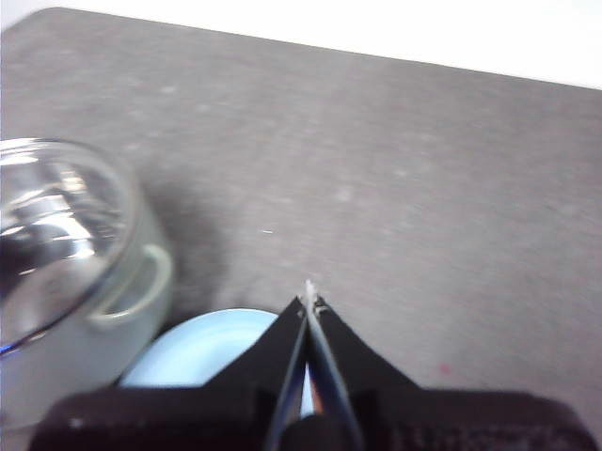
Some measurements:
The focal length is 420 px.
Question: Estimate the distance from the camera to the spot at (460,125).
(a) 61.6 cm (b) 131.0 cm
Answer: (a) 61.6 cm

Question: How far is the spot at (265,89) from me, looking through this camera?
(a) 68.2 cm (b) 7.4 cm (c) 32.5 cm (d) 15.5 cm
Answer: (a) 68.2 cm

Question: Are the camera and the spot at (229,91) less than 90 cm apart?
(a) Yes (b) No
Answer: (a) Yes

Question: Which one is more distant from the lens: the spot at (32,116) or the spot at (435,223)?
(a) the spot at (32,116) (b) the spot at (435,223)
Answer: (a) the spot at (32,116)

